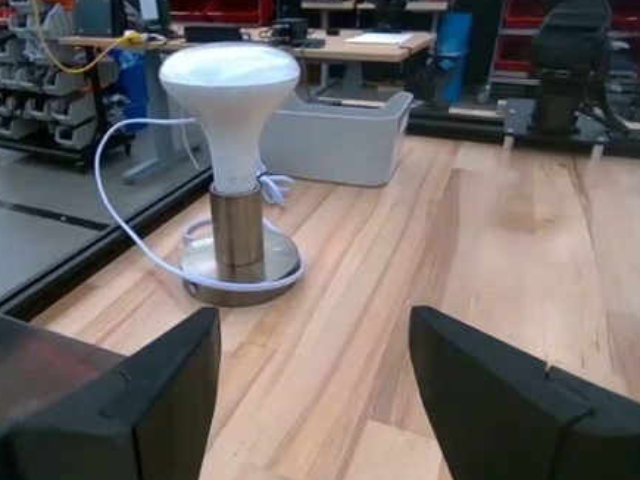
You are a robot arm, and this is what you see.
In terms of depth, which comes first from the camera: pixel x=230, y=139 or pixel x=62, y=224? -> Pixel x=230, y=139.
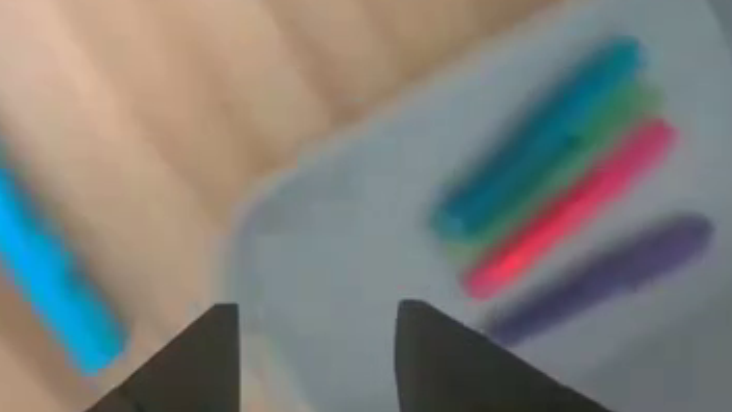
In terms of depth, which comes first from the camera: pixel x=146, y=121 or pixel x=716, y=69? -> Pixel x=146, y=121.
